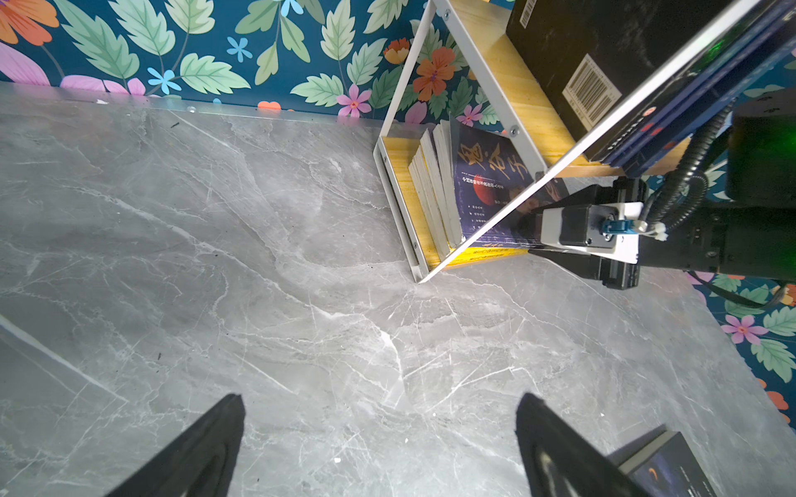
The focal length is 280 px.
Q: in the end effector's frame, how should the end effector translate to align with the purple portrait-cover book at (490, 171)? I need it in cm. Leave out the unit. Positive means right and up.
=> 13.5, 1.9
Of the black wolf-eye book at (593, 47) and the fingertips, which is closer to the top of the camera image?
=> The black wolf-eye book at (593, 47)
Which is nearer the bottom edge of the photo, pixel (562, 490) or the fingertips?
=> Pixel (562, 490)
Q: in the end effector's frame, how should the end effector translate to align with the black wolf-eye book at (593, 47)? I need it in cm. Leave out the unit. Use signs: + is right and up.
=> 14.2, 11.8
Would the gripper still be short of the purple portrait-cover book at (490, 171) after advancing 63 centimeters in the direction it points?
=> No
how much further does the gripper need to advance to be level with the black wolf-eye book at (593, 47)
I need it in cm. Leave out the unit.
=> 15.7
